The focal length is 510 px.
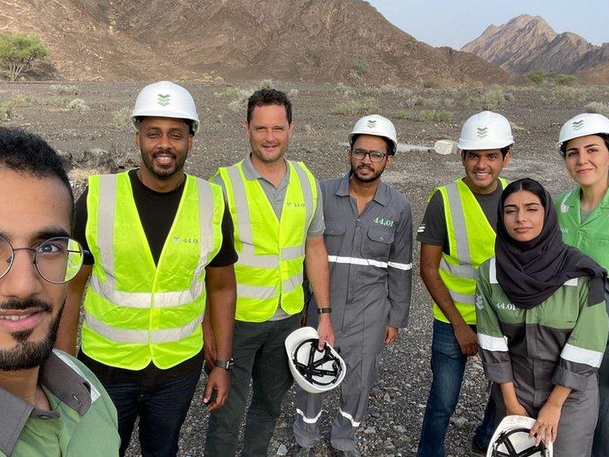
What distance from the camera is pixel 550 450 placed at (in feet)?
8.11

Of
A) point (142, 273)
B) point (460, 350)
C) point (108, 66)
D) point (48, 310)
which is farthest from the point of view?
point (108, 66)

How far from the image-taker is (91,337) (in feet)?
7.91

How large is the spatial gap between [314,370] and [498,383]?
106cm

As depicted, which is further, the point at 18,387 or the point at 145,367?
the point at 145,367

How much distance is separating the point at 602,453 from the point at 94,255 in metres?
2.74

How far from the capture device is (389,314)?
3417 mm

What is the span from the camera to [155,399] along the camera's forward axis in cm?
250

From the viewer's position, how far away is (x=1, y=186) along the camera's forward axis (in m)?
1.13

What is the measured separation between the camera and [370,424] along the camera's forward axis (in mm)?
3752

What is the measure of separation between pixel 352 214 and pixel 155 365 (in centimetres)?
154

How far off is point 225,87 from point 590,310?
36114mm

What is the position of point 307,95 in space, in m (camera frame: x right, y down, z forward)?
(0.18, -8.59, 32.98)

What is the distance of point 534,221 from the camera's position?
8.04ft

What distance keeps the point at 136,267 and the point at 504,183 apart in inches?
90.8

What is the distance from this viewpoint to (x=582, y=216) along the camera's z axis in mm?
2804

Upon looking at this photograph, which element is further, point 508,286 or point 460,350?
point 460,350

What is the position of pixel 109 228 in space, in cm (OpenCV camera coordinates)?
(-89, 0, 231)

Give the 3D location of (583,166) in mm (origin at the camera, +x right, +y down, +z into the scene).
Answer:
(1484, -332, 2759)

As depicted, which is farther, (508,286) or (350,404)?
(350,404)

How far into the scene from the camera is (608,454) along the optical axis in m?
2.67

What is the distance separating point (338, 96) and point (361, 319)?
30.1 meters

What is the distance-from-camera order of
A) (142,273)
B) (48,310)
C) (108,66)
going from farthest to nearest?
(108,66) → (142,273) → (48,310)
